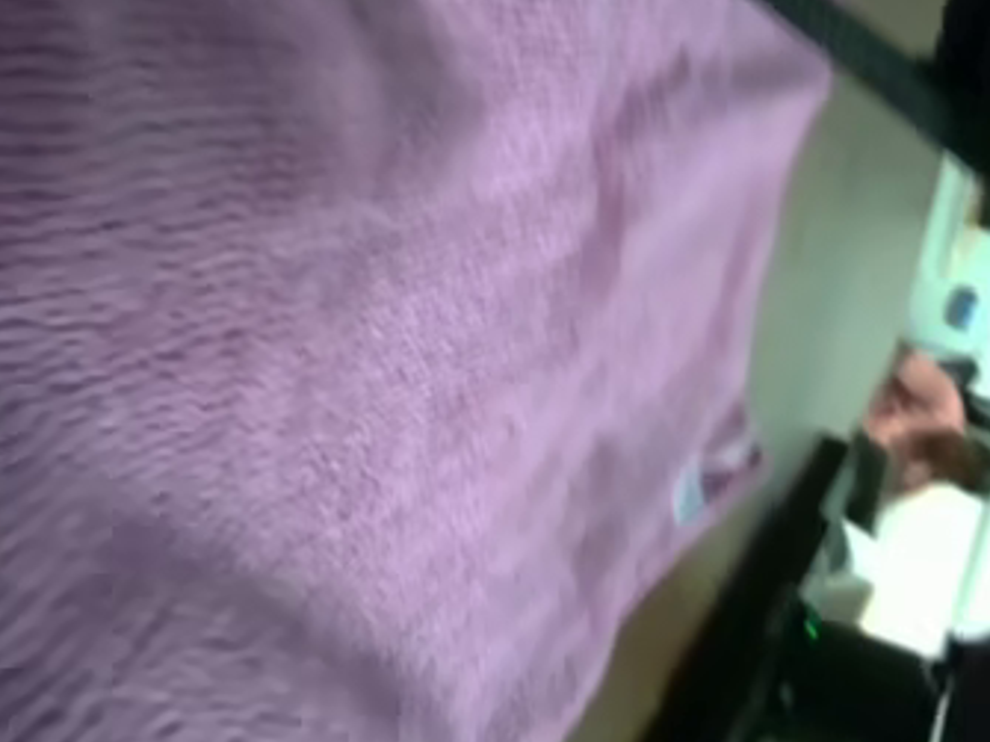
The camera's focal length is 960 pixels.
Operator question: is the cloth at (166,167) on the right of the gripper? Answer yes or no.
no
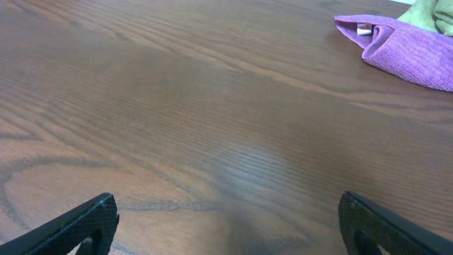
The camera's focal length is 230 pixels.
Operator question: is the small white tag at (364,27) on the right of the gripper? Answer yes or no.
yes
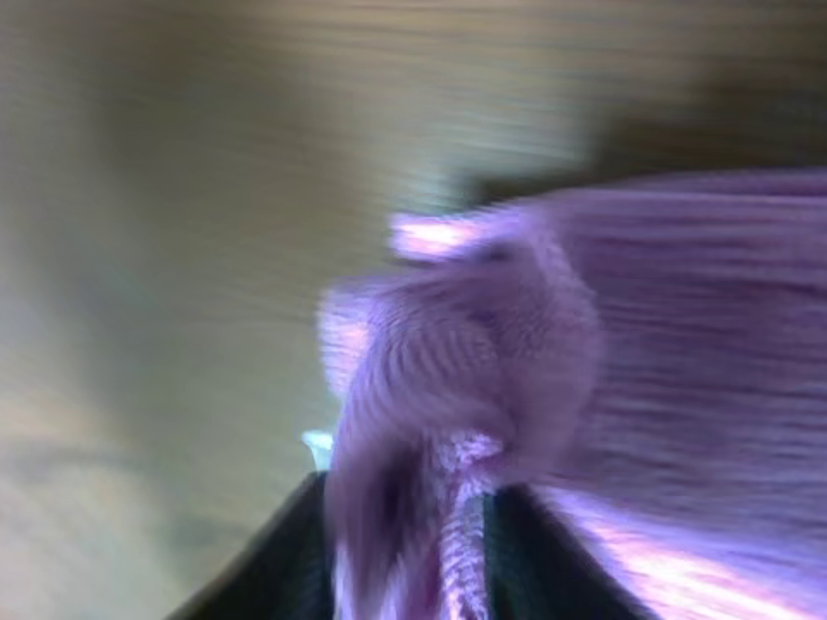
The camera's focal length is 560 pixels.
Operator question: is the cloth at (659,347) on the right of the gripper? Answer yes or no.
yes
